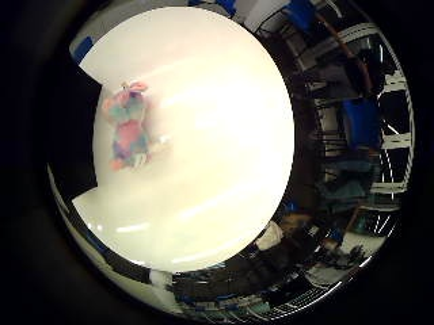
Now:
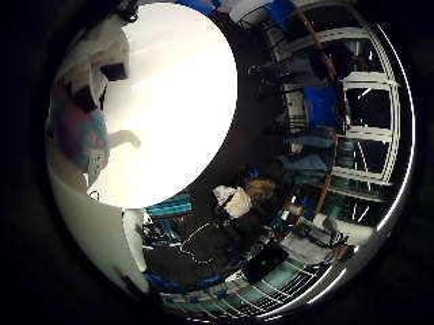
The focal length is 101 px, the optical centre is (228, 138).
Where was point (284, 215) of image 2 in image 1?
[316, 249]
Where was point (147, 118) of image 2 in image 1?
[162, 204]
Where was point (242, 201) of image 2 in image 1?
[274, 234]
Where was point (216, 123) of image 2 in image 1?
[269, 195]
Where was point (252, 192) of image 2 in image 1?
[287, 228]
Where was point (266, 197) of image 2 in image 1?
[298, 227]
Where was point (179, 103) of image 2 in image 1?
[212, 178]
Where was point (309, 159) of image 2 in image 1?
[349, 185]
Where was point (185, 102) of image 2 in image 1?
[222, 175]
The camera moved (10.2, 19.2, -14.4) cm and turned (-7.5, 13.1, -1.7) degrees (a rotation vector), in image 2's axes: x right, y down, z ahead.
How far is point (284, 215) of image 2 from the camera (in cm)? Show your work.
Same point in image 1: (316, 249)
Lens distortion: too large to triangulate
Estimated depth ≈ 80.5 cm
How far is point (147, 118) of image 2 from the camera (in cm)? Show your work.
Same point in image 1: (162, 204)
Lens distortion: too large to triangulate
Estimated depth ≈ 29.5 cm
